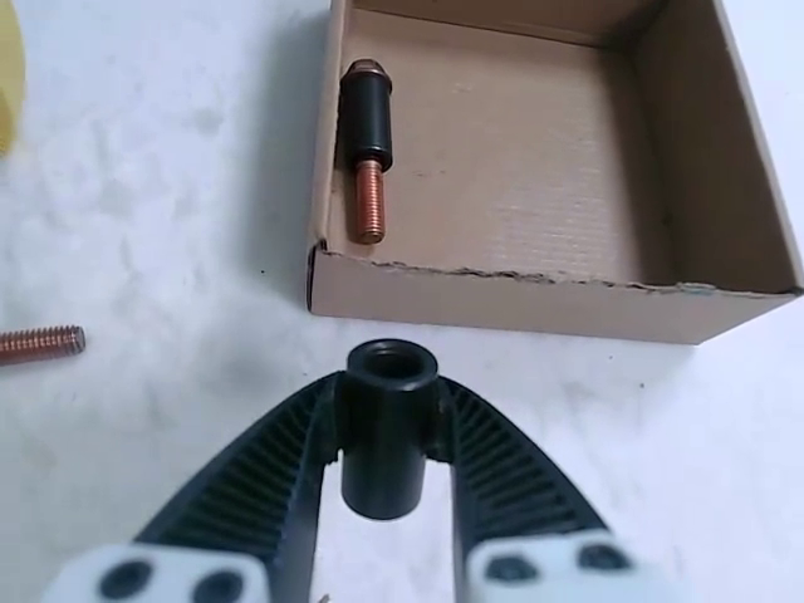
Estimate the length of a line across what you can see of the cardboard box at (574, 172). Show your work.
True size: about 15.2 cm
Endpoints: (314, 172), (774, 172)
Size in the image = 774 - 314 = 460 px
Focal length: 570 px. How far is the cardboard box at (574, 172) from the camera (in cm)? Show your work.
Depth = focal length * true size / size in the image = 570 * 15.2 / 460 = 18.8 cm
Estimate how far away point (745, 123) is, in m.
0.200
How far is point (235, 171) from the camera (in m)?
0.213
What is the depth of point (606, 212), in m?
0.233
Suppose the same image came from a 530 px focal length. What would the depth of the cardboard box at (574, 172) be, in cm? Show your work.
Depth = focal length * true size / size in the image = 530 * 15.2 / 460 = 17.5 cm
